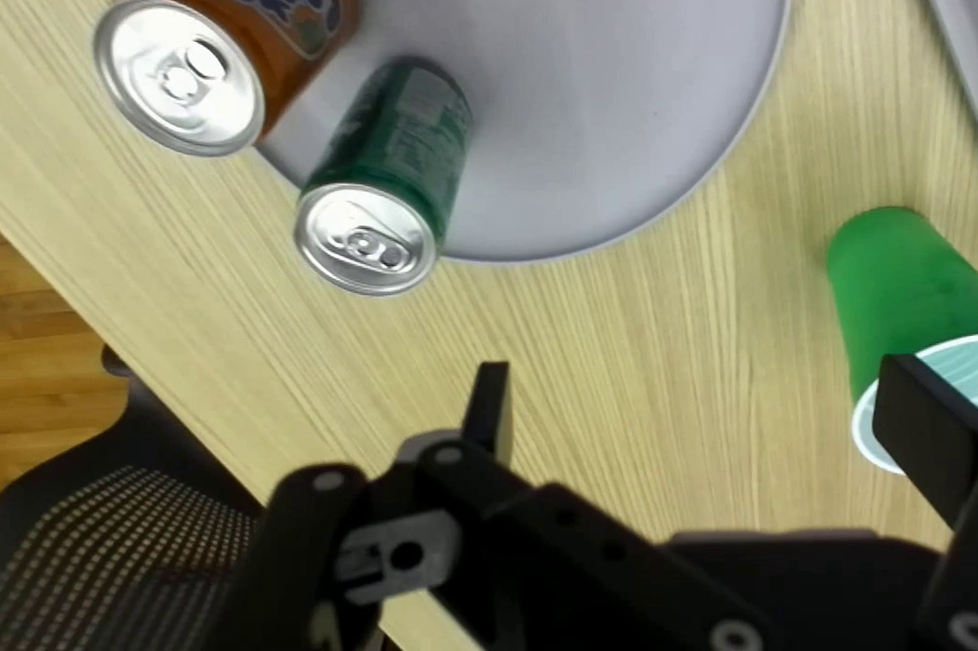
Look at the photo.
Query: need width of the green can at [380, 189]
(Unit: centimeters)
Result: 5.2
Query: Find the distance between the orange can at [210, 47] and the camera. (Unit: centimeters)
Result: 21.3
